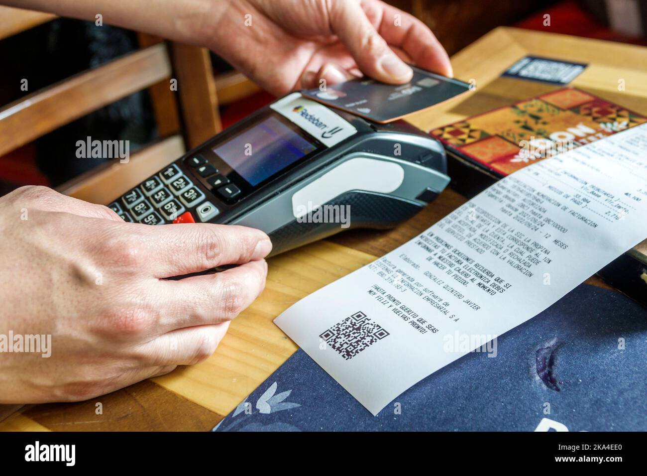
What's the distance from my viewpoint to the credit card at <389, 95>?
It's about 17.5 inches away.
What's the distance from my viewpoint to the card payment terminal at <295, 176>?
It's about 15.3 inches away.
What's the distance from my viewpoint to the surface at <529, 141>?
It's about 17.8 inches away.
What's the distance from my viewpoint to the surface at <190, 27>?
It's about 20.9 inches away.
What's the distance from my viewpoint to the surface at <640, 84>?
It's about 20.6 inches away.
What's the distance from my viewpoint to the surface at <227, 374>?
It's about 14.0 inches away.
